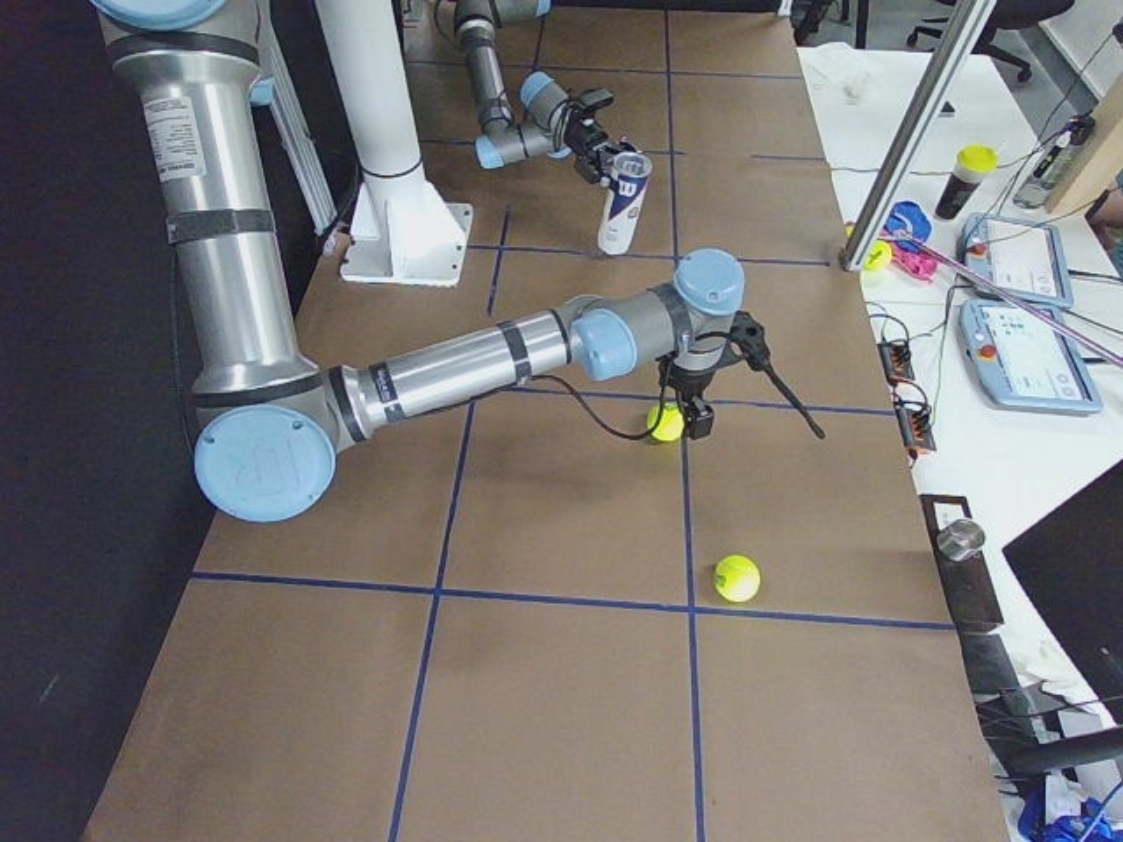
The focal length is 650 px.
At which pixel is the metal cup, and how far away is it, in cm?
(957, 541), 107.9 cm
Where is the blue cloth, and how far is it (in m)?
(908, 223), 1.672 m
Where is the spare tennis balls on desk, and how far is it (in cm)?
(878, 258), 155.1 cm
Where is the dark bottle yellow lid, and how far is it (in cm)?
(974, 160), 156.0 cm
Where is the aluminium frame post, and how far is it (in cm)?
(962, 32), 102.4 cm
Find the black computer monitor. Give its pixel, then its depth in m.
(1071, 565), 0.886 m
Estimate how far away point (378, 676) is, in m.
0.95
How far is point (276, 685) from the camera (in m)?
0.94
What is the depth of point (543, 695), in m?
0.93
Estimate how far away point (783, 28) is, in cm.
207.2
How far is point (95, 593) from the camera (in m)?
0.95
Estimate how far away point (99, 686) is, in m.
0.99
